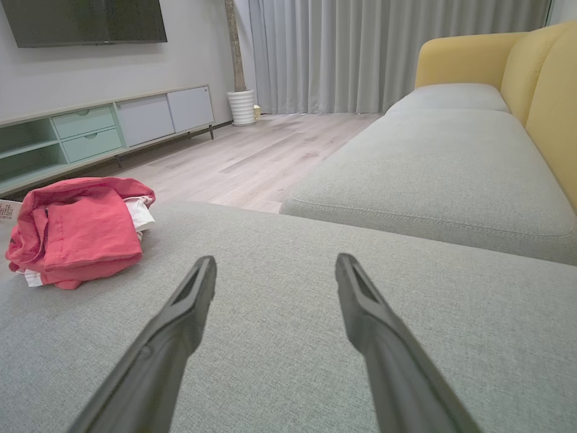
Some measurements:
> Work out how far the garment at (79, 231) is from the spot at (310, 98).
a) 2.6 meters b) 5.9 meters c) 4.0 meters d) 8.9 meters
c
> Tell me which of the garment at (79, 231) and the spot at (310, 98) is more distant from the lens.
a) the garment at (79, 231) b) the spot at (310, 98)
b
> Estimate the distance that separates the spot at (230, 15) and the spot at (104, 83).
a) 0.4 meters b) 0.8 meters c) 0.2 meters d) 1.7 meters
d
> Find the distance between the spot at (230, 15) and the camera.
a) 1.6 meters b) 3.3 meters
b
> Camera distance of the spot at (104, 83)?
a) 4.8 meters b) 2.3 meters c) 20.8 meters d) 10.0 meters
b
